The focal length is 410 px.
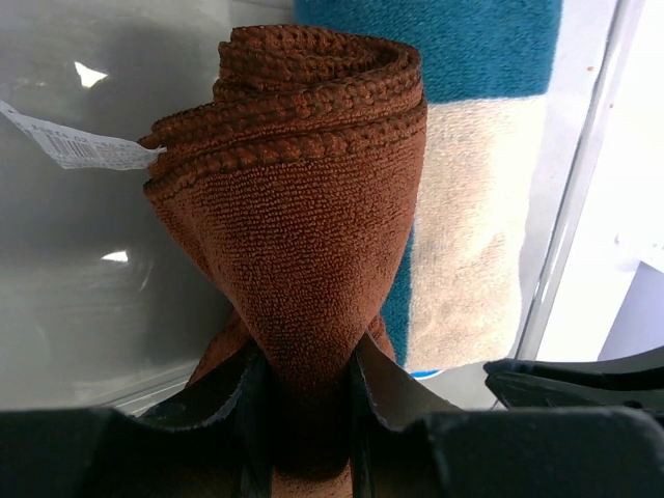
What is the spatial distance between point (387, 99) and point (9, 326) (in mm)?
164

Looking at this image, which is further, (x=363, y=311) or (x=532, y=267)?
(x=532, y=267)

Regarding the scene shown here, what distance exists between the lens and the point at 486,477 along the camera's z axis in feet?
0.099

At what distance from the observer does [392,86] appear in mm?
93

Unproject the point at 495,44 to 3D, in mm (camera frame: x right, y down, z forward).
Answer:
(59, -78, 150)

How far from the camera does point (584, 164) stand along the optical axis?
428mm

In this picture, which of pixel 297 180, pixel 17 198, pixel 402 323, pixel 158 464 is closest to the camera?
pixel 158 464

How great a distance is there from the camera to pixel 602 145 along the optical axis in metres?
0.438

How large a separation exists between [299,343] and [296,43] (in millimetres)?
76

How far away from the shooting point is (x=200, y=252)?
0.351ft

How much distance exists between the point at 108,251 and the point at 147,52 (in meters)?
0.080

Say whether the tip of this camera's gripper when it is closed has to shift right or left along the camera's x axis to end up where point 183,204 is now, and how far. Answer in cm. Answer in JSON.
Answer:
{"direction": "left", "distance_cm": 2.9}

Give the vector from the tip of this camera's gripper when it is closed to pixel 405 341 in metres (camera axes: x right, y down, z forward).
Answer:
(0.040, 0.018, 0.045)

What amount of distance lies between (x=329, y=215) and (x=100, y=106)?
11.1 cm

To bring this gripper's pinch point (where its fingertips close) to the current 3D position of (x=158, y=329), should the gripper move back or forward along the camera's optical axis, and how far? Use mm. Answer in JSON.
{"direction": "forward", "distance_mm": 44}

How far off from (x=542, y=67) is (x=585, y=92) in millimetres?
273

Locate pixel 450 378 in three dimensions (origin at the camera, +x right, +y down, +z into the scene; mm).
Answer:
(113, 127, 406)

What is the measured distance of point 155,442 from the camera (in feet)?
0.139

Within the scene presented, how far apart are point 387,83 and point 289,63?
0.98 inches

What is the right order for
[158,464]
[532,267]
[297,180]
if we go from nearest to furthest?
[158,464]
[297,180]
[532,267]

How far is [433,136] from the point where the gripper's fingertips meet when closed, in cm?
8.2

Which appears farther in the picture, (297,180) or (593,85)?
(593,85)

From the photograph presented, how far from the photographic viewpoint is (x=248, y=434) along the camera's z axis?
0.073m

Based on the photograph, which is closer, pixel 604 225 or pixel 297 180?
pixel 297 180

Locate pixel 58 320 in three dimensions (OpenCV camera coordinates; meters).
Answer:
(-0.115, 0.028, 0.164)

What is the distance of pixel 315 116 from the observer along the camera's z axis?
0.087 m

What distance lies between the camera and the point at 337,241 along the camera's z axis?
9.3 centimetres
